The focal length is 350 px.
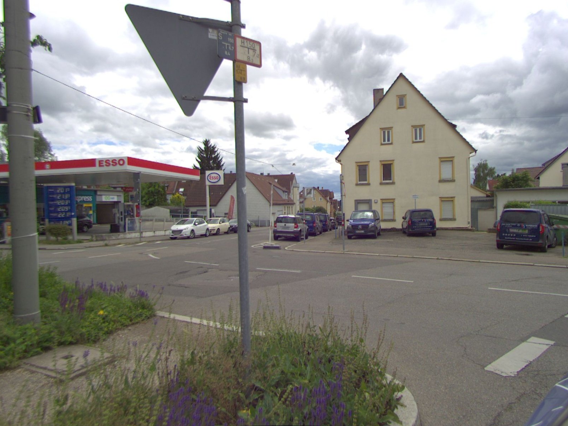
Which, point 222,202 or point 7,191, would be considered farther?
point 222,202

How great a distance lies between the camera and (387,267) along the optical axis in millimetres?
10115

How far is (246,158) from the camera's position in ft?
9.11

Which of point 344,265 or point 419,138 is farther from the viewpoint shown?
point 419,138

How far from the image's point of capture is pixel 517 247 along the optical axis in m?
15.2

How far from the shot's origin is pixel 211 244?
17705 millimetres

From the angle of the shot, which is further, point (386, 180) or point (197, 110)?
point (386, 180)

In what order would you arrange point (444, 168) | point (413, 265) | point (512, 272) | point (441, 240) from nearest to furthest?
point (512, 272)
point (413, 265)
point (441, 240)
point (444, 168)

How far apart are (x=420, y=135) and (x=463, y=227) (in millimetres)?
7898

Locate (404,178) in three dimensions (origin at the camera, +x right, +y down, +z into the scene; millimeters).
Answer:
(9855, -2765, 28834)

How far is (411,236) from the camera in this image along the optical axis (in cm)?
2112

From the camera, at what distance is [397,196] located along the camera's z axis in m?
29.0

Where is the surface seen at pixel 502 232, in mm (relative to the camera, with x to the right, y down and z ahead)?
(9500, 819, 15334)

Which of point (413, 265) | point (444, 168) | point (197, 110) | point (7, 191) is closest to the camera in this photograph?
point (197, 110)

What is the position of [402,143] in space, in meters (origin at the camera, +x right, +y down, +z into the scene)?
(9.68, -5.46, 28.73)

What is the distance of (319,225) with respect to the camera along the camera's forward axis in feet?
98.0

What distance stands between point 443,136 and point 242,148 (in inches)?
1136

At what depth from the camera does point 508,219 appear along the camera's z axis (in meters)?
15.2

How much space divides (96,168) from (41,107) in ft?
78.5

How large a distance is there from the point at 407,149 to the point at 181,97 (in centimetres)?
2848

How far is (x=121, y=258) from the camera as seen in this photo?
12092 mm

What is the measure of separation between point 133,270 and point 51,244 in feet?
39.6

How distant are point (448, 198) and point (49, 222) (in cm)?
2776
